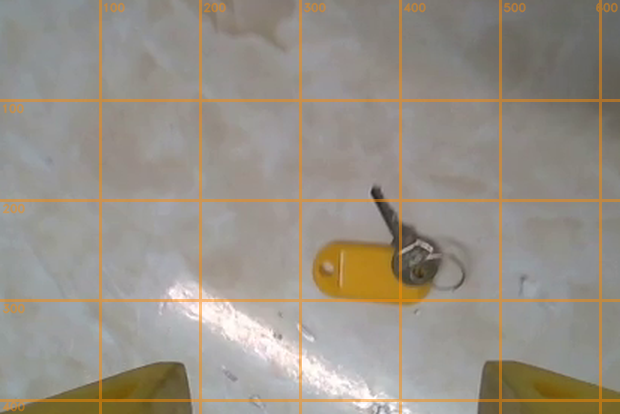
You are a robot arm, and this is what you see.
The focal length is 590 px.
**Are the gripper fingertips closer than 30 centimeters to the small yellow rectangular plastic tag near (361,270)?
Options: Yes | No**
Yes

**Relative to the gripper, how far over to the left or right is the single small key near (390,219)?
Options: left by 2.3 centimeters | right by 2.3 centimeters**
right by 2.3 centimeters

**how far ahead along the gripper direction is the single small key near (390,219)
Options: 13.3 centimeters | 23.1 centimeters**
13.3 centimeters

